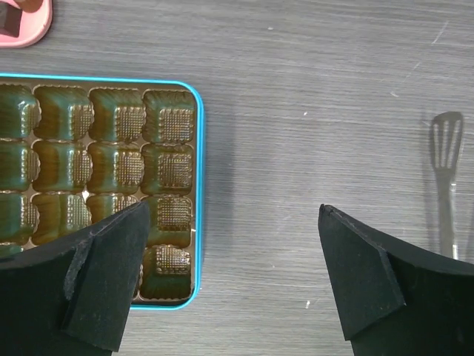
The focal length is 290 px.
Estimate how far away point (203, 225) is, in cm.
28.5
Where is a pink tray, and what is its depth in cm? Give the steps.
Pixel: (35, 25)
Endpoints: (21, 19), (39, 39)
Size in the image = √((39 − 21)² + (39 − 19)²) = 27 px
True size ≈ 2.4 cm
Distance = focal length × true size ÷ size in the image = 290 × 2.4 ÷ 27 = 25.8 cm
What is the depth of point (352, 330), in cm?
10.4
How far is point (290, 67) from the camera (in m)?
0.287
